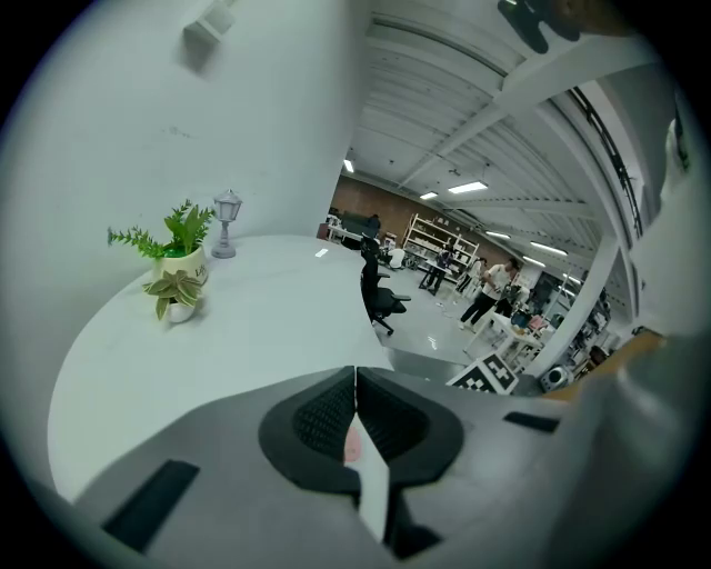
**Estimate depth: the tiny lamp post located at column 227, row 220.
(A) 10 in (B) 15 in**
(B)

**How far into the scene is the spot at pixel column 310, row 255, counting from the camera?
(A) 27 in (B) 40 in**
(A)

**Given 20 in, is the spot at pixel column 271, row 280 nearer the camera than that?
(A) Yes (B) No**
(A)

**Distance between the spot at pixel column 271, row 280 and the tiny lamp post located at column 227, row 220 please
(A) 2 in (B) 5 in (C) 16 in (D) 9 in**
(D)

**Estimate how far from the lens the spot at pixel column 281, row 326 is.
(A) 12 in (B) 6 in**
(A)

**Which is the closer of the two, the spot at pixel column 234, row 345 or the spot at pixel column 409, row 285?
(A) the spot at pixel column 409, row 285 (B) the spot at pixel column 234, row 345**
(B)

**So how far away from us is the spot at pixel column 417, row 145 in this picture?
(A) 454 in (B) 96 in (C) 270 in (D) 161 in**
(B)

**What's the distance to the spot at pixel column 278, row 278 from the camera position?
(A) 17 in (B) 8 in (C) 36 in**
(A)

